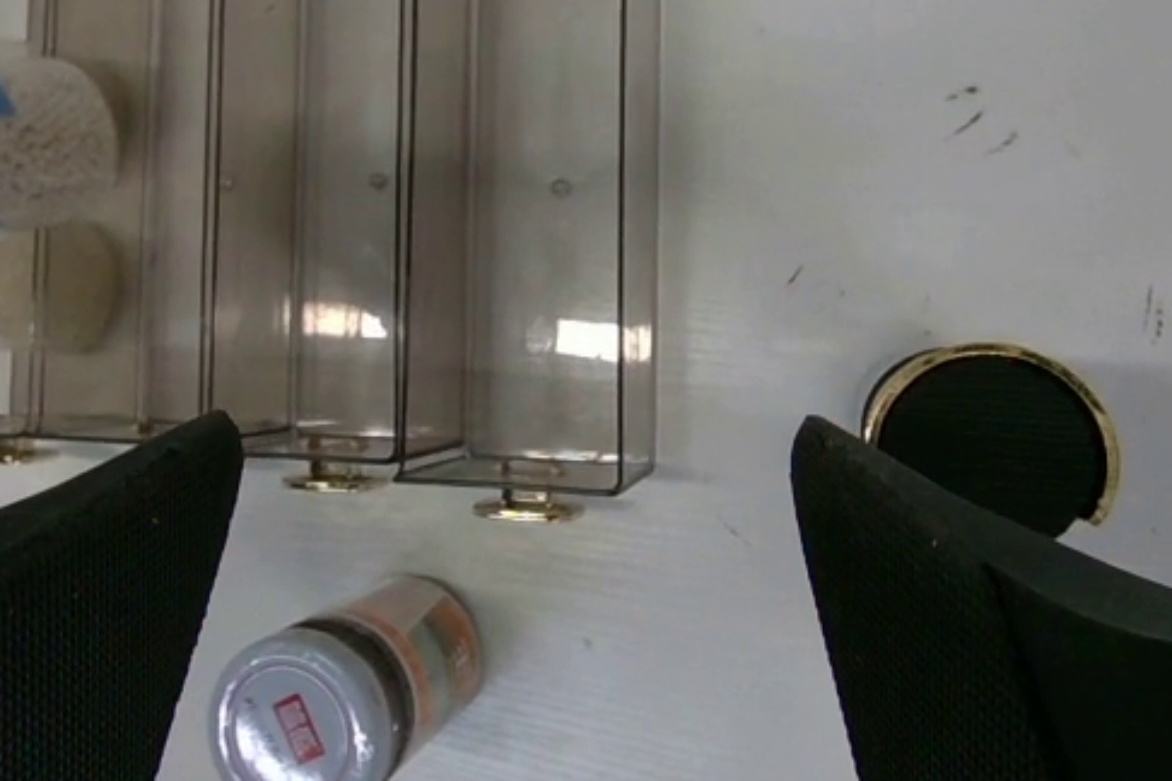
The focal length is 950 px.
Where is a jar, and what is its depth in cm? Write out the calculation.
Pixel: (331, 702)
Opposite edges: (283, 632), (407, 761)
Size in pixels = sqrt((407 - 283)^2 + (761 - 632)^2) = 179 px
Real size ≈ 5.9 cm
Depth = focal length * real size / size in pixels = 950 * 5.9 / 179 = 31.3 cm
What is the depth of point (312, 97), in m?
0.412
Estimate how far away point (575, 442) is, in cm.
37.0
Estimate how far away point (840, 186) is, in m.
0.345
